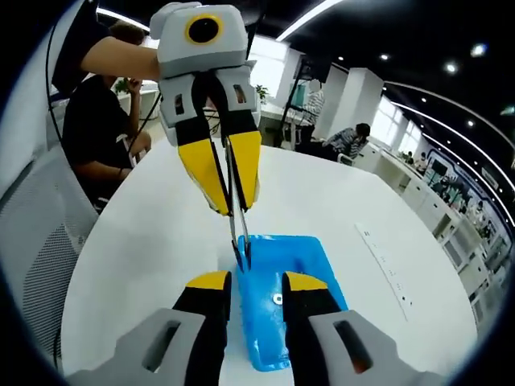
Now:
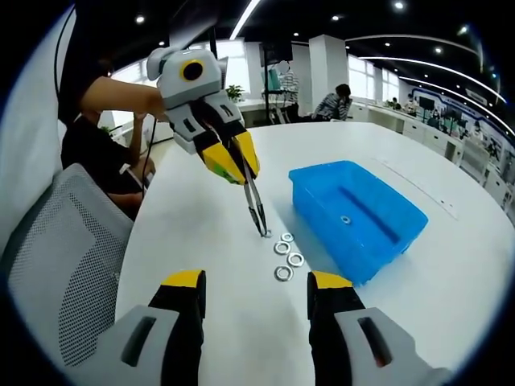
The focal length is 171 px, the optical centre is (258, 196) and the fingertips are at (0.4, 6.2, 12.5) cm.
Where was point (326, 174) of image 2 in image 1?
[285, 244]
